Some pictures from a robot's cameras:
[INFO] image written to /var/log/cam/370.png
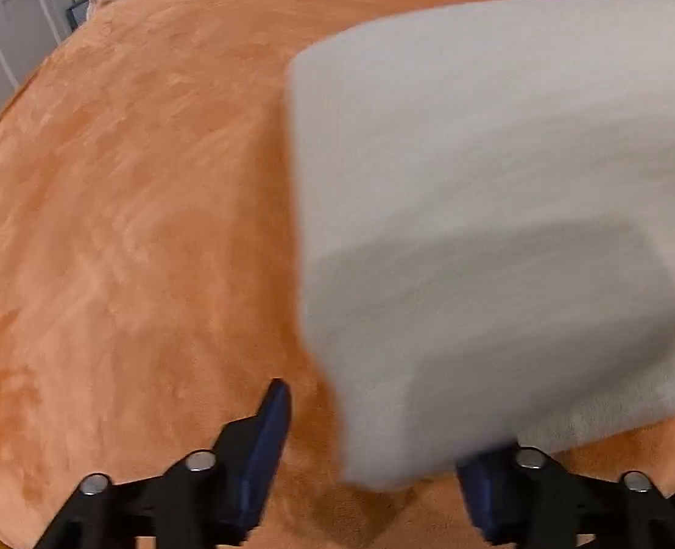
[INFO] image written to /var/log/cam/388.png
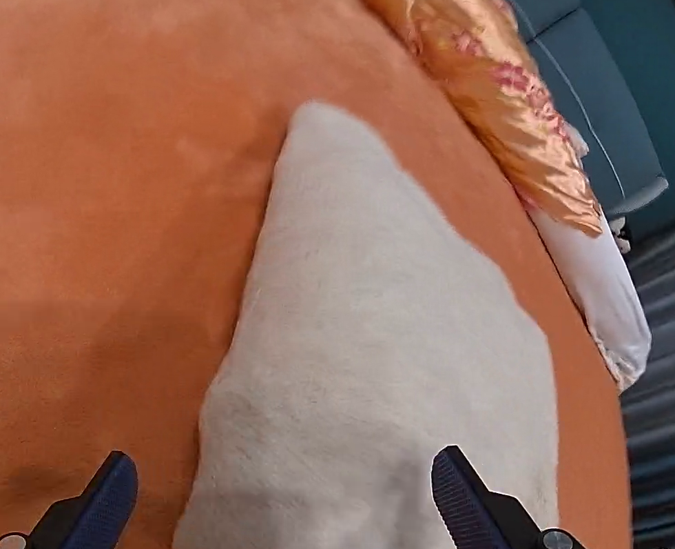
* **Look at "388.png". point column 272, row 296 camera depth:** 7.0 inches.
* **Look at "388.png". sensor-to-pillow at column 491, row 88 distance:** 30.6 inches.
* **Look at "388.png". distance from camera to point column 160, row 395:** 5.5 inches.
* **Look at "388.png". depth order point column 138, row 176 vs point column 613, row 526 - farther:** Point column 613, row 526.
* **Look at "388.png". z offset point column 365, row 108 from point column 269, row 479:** 11.6 inches.
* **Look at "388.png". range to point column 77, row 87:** 6.6 inches.
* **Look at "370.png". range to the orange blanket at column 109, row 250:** 8.6 inches.
